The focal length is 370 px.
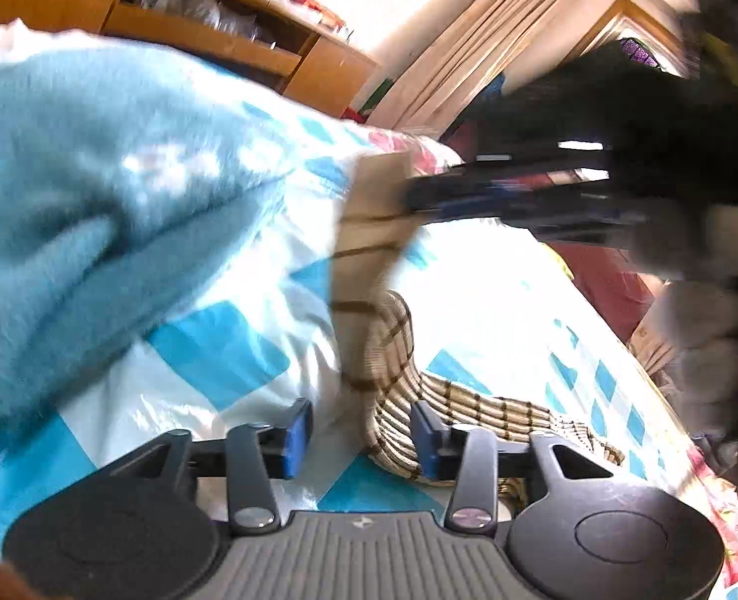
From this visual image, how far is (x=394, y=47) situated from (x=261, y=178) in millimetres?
2173

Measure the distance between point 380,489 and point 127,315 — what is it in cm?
12.6

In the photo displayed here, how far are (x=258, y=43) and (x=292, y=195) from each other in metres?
0.83

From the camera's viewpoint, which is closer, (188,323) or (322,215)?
(188,323)

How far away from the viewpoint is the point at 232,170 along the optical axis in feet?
0.55

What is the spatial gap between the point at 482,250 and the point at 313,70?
0.91m

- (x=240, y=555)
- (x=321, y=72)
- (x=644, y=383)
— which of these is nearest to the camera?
(x=240, y=555)

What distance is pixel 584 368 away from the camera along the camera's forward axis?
43.7cm

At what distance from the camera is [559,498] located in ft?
0.19

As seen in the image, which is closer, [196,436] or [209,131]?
[196,436]

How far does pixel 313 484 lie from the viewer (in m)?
0.13

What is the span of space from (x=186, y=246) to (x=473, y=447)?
0.439 ft

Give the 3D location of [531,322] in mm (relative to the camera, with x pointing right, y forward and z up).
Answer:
(187, 396, -24)

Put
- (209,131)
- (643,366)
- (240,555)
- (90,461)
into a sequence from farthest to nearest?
(643,366)
(209,131)
(90,461)
(240,555)

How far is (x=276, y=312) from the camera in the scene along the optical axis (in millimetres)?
186

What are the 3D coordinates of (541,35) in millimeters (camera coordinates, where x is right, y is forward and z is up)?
(1115, 1733, 1727)

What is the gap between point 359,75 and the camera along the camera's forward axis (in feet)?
3.85

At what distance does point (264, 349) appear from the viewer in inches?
6.47

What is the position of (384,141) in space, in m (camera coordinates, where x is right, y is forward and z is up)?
(0.034, 0.721, 0.331)

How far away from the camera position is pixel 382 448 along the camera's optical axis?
150 mm

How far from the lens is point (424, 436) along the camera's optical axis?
0.11 meters

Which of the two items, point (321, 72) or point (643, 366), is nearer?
point (321, 72)

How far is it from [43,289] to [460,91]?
226.3cm
